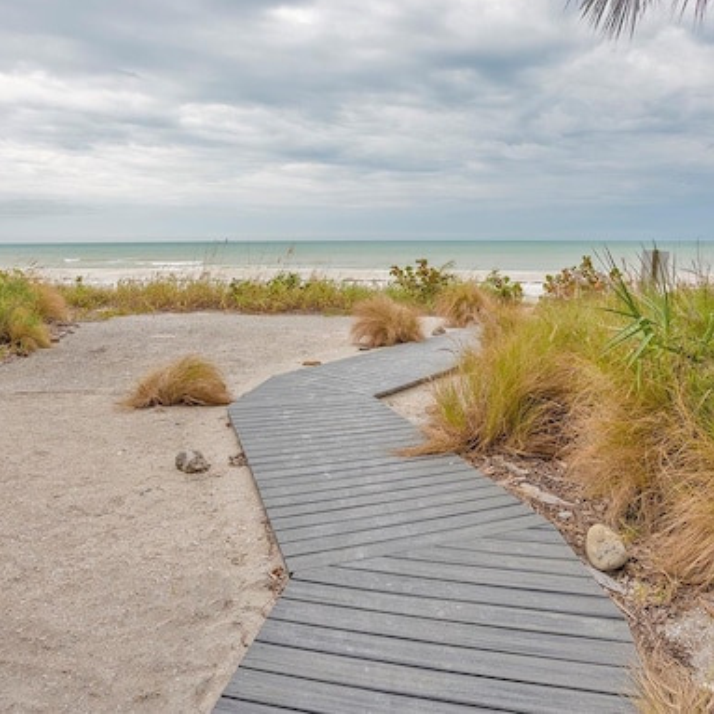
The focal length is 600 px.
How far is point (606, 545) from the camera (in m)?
2.477
